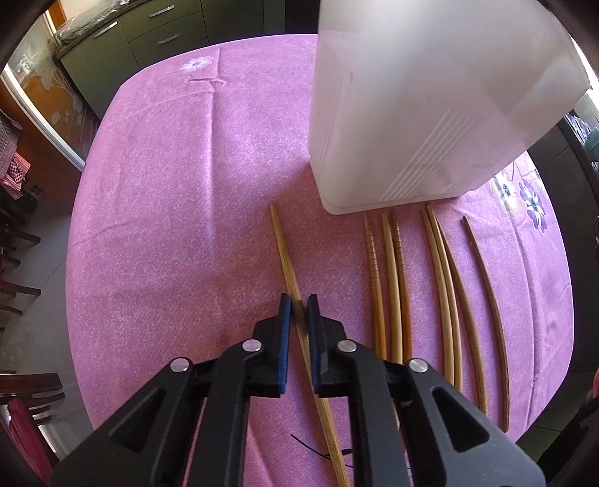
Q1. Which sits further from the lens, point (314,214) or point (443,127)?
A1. point (314,214)

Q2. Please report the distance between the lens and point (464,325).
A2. ~0.128 metres

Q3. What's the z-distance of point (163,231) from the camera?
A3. ~0.138 metres

